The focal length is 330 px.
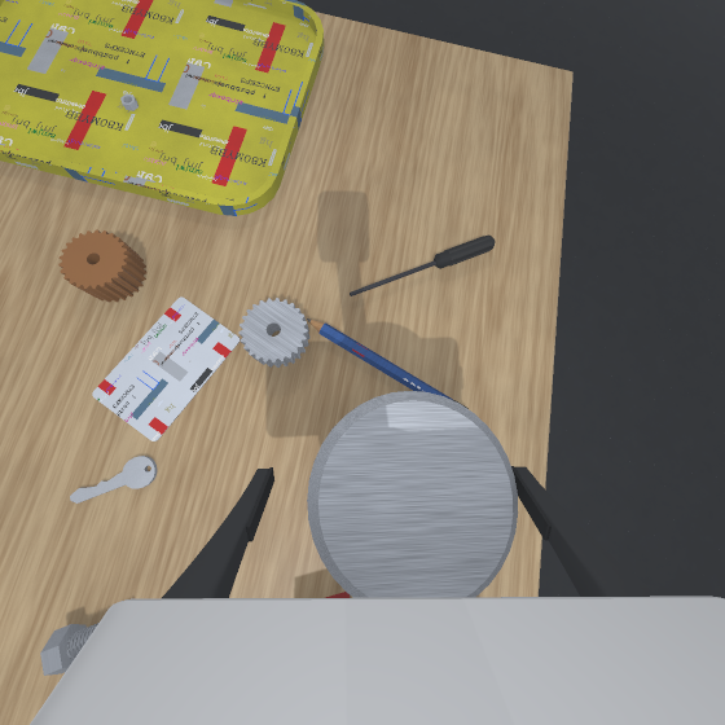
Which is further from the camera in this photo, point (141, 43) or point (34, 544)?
point (141, 43)

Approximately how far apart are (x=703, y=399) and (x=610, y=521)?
52.9 centimetres

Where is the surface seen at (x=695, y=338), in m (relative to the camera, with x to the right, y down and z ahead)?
(1.140, -0.082, 1.114)

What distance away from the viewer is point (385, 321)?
0.779ft

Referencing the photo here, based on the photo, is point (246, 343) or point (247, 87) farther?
point (247, 87)

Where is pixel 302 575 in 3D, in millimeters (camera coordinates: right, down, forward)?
(-37, 131, 200)

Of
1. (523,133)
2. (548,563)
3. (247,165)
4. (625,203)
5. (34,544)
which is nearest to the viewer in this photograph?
(34,544)

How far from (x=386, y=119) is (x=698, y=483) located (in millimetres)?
1388

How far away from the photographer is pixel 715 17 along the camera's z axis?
144.5cm

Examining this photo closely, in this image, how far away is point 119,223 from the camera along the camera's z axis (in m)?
0.239

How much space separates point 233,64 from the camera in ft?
0.889

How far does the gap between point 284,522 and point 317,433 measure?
58mm

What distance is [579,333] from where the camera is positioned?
1.088 m

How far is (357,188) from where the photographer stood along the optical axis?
25.9cm

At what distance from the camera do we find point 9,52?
0.847ft

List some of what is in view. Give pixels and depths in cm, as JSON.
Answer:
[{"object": "key", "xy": [128, 478], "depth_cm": 20.2}, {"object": "pencil", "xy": [373, 359], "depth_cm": 22.2}, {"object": "card", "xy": [166, 369], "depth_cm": 21.9}, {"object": "can", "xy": [412, 500], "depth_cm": 10.9}, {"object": "bolt", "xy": [64, 647], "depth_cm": 17.1}, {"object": "gear", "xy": [269, 324], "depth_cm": 21.4}]

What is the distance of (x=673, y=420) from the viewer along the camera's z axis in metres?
1.049

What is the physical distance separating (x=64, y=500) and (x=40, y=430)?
0.154 ft
